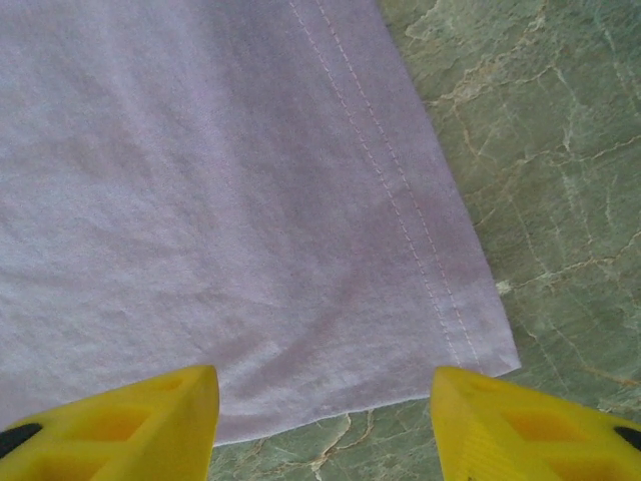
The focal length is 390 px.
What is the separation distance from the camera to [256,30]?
115mm

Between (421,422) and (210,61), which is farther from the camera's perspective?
(421,422)

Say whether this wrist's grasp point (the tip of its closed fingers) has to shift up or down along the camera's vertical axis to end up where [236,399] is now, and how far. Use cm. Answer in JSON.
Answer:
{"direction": "down", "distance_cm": 3.0}

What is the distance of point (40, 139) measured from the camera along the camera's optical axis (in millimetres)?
130

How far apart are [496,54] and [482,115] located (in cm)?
1.7

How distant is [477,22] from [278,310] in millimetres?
111

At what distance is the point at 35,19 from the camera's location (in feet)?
0.390

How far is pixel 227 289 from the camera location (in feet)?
0.466

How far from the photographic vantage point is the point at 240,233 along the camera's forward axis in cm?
13.5

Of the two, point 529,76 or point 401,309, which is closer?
point 529,76

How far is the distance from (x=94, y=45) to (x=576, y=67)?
144mm

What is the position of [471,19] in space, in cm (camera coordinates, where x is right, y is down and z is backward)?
(4.1, -6.2, -11.0)

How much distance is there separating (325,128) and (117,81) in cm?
6.7

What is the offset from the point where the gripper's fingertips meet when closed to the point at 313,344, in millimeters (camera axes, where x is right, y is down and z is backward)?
(-4, 5, -53)

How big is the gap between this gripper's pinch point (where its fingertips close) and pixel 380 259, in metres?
0.052

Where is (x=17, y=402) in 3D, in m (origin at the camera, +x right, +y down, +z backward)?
(-0.131, 0.071, -0.166)

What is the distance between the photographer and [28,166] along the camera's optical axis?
13.4cm

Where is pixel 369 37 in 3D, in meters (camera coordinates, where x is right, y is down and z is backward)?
(0.013, -0.058, -0.113)

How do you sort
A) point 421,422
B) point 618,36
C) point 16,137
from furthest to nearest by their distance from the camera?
point 421,422, point 16,137, point 618,36

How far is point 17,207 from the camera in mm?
139

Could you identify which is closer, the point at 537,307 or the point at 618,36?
the point at 618,36

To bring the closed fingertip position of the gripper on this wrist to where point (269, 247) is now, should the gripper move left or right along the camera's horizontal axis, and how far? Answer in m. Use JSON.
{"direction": "left", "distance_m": 0.019}

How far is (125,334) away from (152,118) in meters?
0.083

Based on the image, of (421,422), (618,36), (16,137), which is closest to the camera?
(618,36)

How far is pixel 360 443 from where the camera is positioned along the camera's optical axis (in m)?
0.159

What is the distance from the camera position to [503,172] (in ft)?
0.400

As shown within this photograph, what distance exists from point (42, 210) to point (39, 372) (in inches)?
2.80
